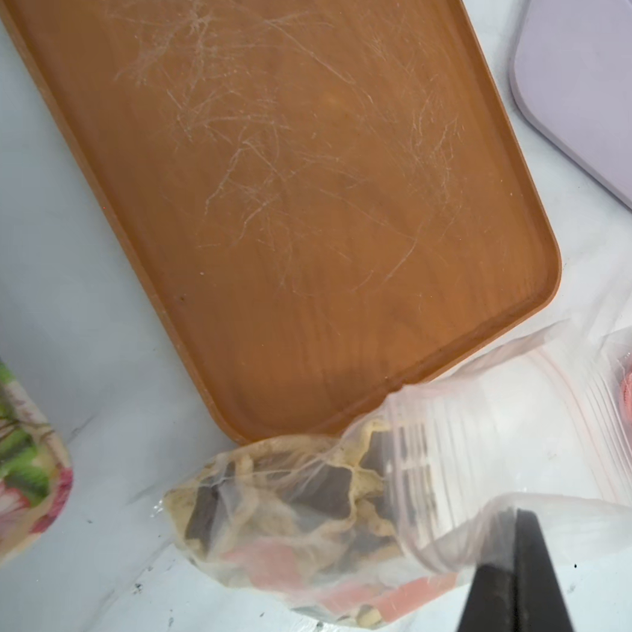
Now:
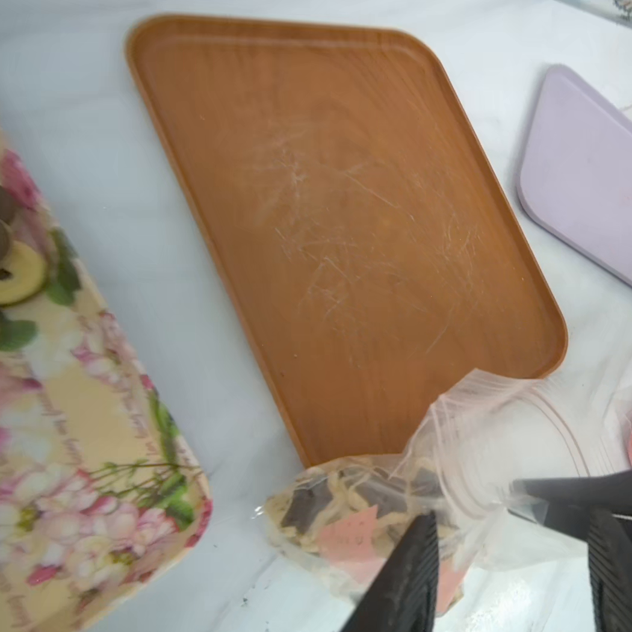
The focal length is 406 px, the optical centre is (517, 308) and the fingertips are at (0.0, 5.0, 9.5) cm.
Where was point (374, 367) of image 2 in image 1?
[316, 294]
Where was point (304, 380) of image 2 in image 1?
[215, 308]
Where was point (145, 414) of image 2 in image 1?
out of view
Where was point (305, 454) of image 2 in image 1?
[216, 405]
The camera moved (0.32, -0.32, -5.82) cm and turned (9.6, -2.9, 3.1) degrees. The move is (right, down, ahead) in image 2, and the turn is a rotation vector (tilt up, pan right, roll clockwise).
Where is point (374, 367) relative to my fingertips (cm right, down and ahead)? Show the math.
In image 1: (316, 294)
Lens distortion: small
Corrected for the turn = (316, 294) rotated by (-9.6, 2.9, -3.1) degrees = (340, 372)
Shift in x = 340 - 374 = -34 px
Pixels from centre = 340 - 517 = -177 px
Depth = (focal length × move right - pixels from centre × move ahead) / shift = (406 × 0.32 - (-177) × (-5.82)) / (-34) = (129.92 - 1030.14) / (-34) = -900.22 / (-34) = 26.5 cm
Right of the camera ≈ -9.3 cm
Down from the camera ≈ 3.6 cm
From the fingertips = (right, down, depth) - fingertips = (-9.3, 3.6, 26.5) - (0.0, 5.0, 9.5) = (-9.3, -1.4, 17.0) cm
Would closing now pinch that exact spot? no
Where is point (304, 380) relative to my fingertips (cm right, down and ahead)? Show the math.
In image 1: (215, 308)
Lens distortion: small
Corrected for the turn = (215, 308) rotated by (-9.6, 2.9, -3.1) degrees = (243, 391)
Shift in x = 243 - 304 = -61 px
Pixels from centre = 243 - 517 = -274 px
Depth = (focal length × move right - pixels from centre × move ahead) / shift = (406 × 0.32 - (-274) × (-5.82)) / (-61) = (129.92 - 1594.68) / (-61) = -1464.76 / (-61) = 24.0 cm
Right of the camera ≈ -12.6 cm
Down from the camera ≈ 4.0 cm
From the fingertips = (right, down, depth) - fingertips = (-12.6, 4.0, 24.0) - (0.0, 5.0, 9.5) = (-12.6, -1.0, 14.5) cm
Would closing now pinch that exact spot? no
